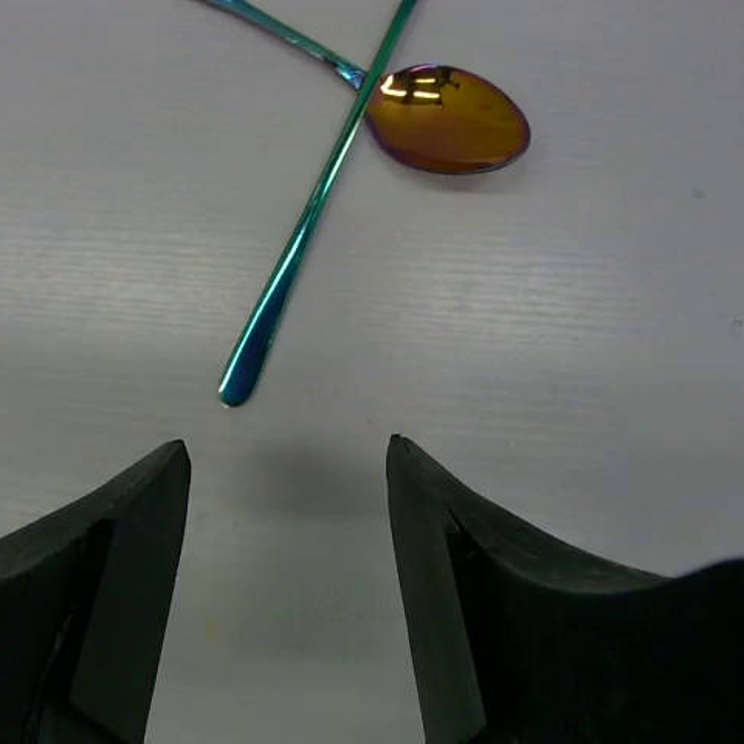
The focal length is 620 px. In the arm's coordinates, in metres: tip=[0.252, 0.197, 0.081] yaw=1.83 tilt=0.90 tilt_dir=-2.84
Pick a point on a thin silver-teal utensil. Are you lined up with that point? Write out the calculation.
Thin silver-teal utensil: pixel (275, 28)
Going straight down, the gripper lands at: (304, 438)
Offset right in the image ~ -0.007 m
Offset up in the image ~ 0.136 m
Image right, in the arm's axes = (cos(yaw), sin(yaw)) = (cos(1.83), sin(1.83)) = (-0.256, 0.967)
Image up, in the arm's axes = (-sin(yaw), cos(yaw)) = (-0.967, -0.256)
Move = offset right * image right + offset up * image up = -0.007 * (-0.256, 0.967) + 0.136 * (-0.967, -0.256) = (-0.130, -0.042) m
Goal = tip + move = (0.252, 0.197) + (-0.130, -0.042) = (0.122, 0.155) m
Length of the move = sqrt((-0.130)**2 + (-0.042)**2) = 0.137 m
Lined up (within 0.02 m)? 0.137 >= 0.02, so no
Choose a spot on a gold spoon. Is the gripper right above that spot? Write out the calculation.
Gold spoon: pixel (448, 118)
Going straight down, the gripper lands at: (304, 438)
Offset right in the image ~ 0.048 m
Offset up in the image ~ 0.099 m
Image right, in the arm's axes = (cos(yaw), sin(yaw)) = (cos(1.83), sin(1.83)) = (-0.256, 0.967)
Image up, in the arm's axes = (-sin(yaw), cos(yaw)) = (-0.967, -0.256)
Move = offset right * image right + offset up * image up = 0.048 * (-0.256, 0.967) + 0.099 * (-0.967, -0.256) = (-0.108, 0.021) m
Goal = tip + move = (0.252, 0.197) + (-0.108, 0.021) = (0.144, 0.218) m
Length of the move = sqrt((-0.108)**2 + 0.021**2) = 0.110 m
Lined up (within 0.02 m)? 0.110 >= 0.02, so no
